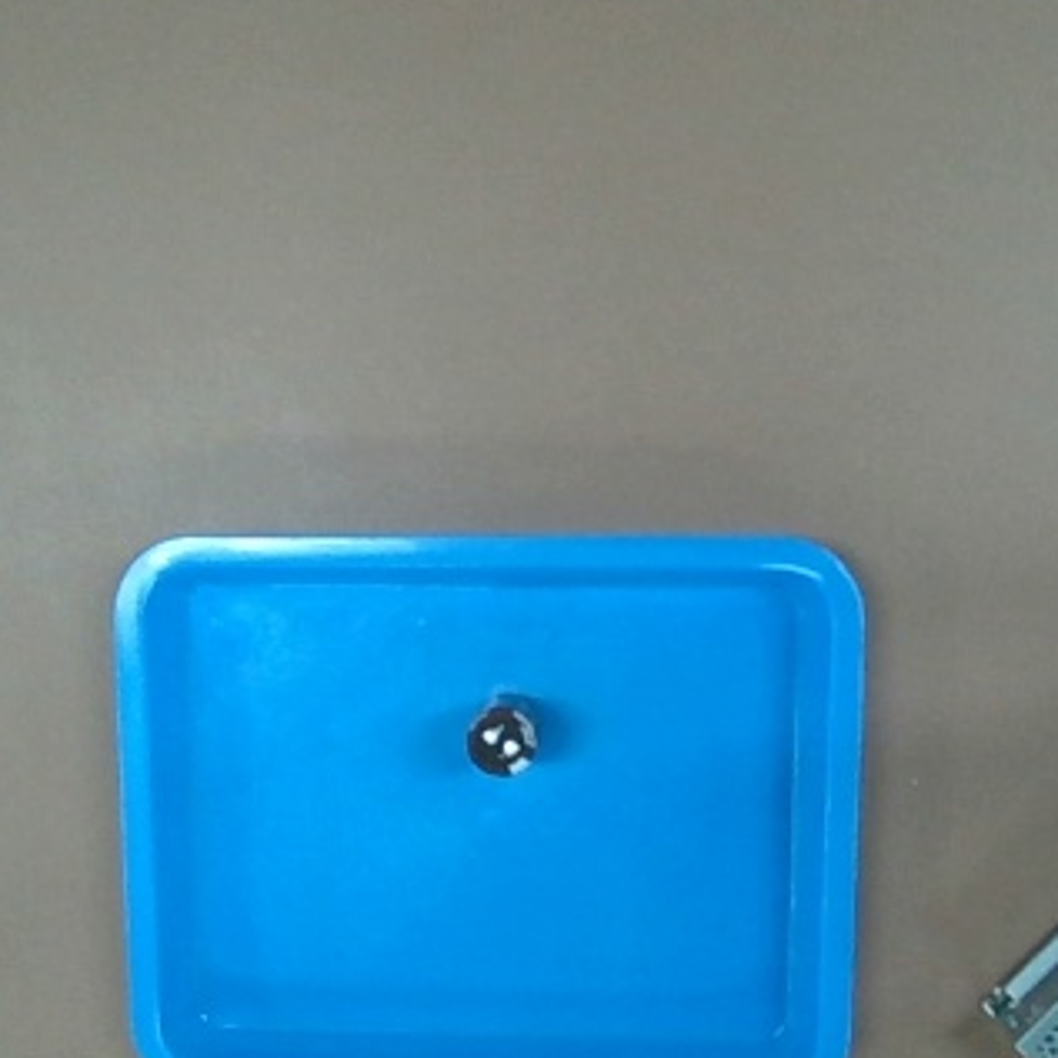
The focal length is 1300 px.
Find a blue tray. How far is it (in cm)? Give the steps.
Location: (368, 919)
Endpoints: (125, 824), (856, 824)
Span in the image = 856 - 125 = 731 px
Physical span ~ 33.3 cm
Depth = focal length * physical span / span in the image = 1300 * 33.3 / 731 = 59.2 cm
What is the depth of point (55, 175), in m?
0.58
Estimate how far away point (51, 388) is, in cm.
59.6
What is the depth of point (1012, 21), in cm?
56.4
